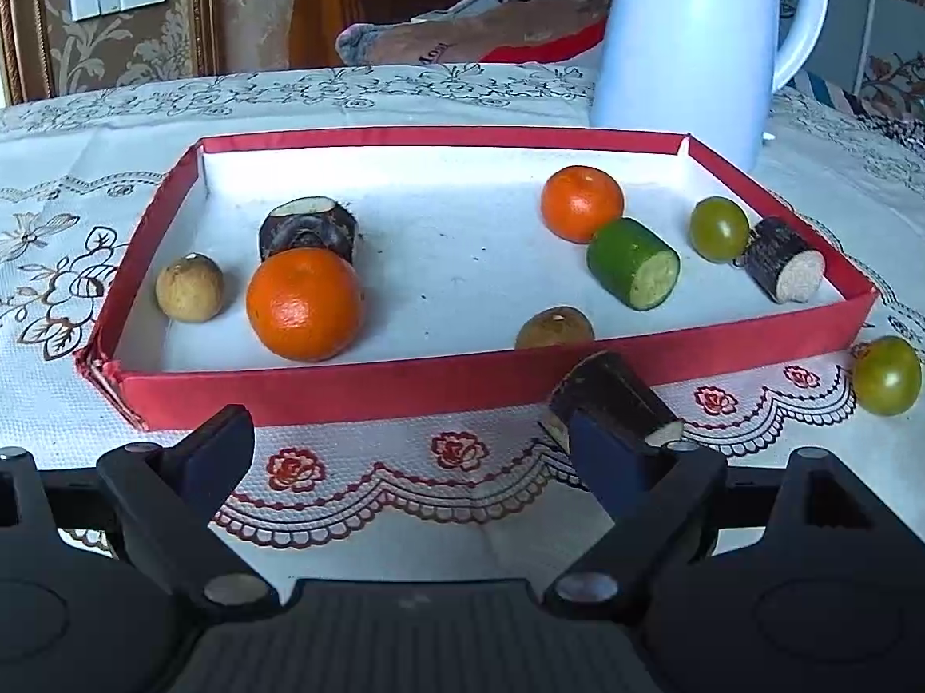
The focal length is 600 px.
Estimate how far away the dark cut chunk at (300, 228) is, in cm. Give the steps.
Physical span ≈ 4.1 cm
Opposite edges: (259, 228), (358, 230)
Span in the image = √((358 - 259)² + (230 - 228)²) = 99 px
Depth = focal length · physical span / span in the image = 600 · 4.1 / 99 = 24.8 cm
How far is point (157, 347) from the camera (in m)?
0.216
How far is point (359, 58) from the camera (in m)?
1.112
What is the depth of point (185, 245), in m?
0.277
